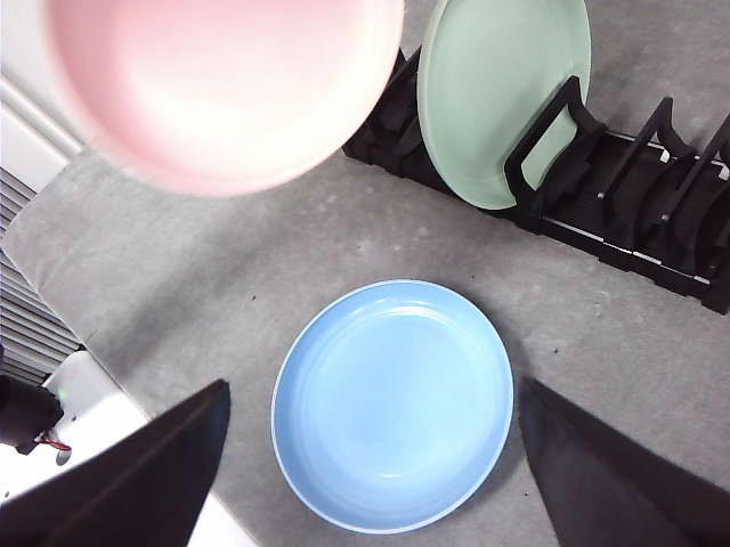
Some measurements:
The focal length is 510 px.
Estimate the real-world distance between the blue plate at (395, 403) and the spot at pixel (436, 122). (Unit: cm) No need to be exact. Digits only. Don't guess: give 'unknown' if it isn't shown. 22
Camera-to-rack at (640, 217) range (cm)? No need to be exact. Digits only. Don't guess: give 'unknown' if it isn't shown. 40
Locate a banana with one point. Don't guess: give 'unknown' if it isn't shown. unknown
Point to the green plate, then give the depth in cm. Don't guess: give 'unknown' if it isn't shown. (503, 92), 44cm
